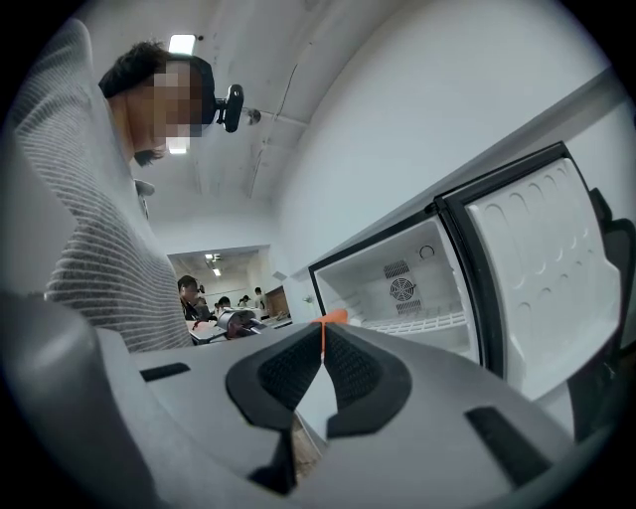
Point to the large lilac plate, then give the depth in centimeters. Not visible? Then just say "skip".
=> skip
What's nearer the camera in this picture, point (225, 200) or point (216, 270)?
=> point (225, 200)
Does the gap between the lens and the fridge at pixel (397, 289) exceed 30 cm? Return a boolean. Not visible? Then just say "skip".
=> true
